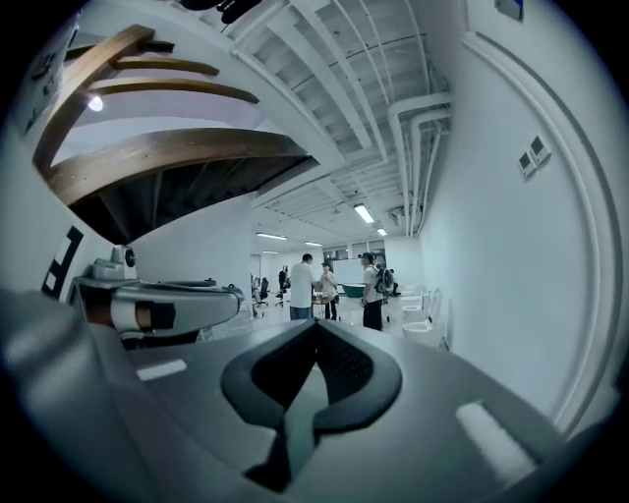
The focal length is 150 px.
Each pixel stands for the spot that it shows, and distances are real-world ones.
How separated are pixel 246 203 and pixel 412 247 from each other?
420.4cm

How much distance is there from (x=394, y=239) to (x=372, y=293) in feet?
8.020

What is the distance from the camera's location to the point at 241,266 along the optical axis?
1977 mm

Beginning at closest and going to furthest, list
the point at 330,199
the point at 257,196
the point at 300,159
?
the point at 300,159 < the point at 257,196 < the point at 330,199

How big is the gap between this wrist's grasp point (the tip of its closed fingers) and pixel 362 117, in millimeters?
1651

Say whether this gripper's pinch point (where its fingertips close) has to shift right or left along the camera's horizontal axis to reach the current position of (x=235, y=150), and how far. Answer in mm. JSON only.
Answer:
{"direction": "left", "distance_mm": 447}

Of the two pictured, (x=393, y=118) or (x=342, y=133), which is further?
(x=342, y=133)

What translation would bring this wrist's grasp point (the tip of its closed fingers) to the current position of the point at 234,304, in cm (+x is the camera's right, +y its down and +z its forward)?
(-7.2, -0.1, 2.0)

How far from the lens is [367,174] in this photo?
81.69 inches

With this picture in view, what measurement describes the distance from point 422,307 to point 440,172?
8.260 feet

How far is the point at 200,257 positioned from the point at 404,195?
292.1cm

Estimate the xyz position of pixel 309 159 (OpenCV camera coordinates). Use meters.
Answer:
(-0.105, -1.079, 1.634)

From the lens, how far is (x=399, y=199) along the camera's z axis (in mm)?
2915

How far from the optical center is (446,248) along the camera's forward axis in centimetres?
166.3

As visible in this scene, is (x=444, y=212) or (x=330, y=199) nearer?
(x=444, y=212)

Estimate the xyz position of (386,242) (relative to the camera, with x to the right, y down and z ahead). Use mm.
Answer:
(2052, -206, 4193)

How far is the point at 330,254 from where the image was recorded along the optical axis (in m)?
5.027

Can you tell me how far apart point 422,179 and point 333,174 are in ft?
4.142

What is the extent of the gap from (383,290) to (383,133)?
2.172 meters

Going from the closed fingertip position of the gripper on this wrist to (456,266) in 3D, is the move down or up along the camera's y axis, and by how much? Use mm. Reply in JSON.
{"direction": "down", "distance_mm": 154}

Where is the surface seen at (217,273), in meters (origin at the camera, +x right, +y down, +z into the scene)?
(-1.264, 0.311, 1.662)

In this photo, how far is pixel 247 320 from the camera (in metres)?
0.630

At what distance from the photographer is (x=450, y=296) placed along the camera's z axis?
5.152 feet

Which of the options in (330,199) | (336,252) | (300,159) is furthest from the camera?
(336,252)

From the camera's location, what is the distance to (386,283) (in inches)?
88.53

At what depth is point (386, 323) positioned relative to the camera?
2.951 meters

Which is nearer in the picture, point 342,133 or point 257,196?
point 342,133
